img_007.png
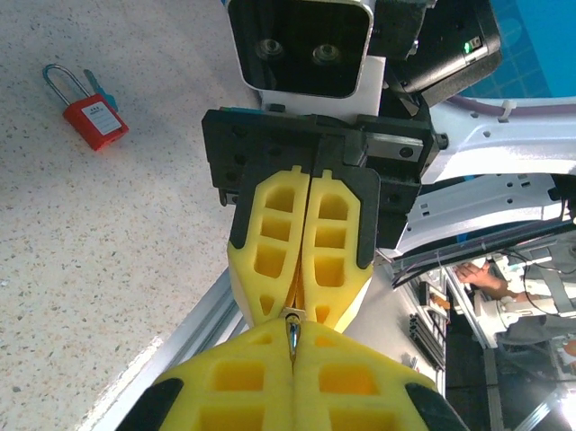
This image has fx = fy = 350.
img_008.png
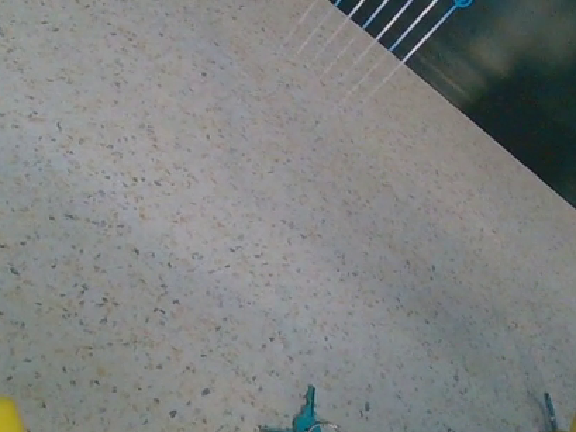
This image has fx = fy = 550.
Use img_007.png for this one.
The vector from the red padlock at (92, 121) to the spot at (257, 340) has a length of 33.7 cm.
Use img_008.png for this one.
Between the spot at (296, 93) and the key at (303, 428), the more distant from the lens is the spot at (296, 93).
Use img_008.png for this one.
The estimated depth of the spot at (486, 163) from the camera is 56.2 cm.
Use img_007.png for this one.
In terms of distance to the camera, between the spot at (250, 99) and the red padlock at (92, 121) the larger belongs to the spot at (250, 99).
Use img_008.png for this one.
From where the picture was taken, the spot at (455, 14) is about 54.7 cm away.
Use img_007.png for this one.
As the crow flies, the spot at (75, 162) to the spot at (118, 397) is 21.5 cm.
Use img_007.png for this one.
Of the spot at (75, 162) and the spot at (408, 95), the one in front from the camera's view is the spot at (408, 95).
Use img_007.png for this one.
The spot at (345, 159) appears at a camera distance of 13.7 cm.
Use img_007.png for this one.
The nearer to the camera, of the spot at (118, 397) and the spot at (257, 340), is the spot at (257, 340).
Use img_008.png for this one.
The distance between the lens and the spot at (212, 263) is 28.3 cm.
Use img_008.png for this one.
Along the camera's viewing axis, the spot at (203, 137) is 33.5 cm out.
